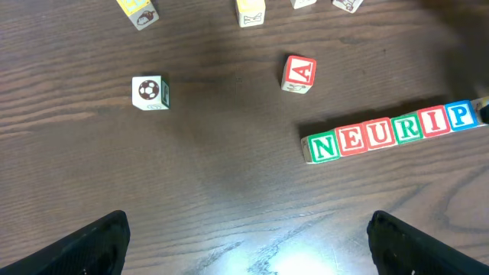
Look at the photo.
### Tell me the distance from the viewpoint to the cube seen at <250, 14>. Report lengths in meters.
about 0.273m

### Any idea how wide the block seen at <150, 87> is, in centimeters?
about 3.7cm

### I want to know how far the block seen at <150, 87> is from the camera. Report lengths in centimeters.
about 25.4cm

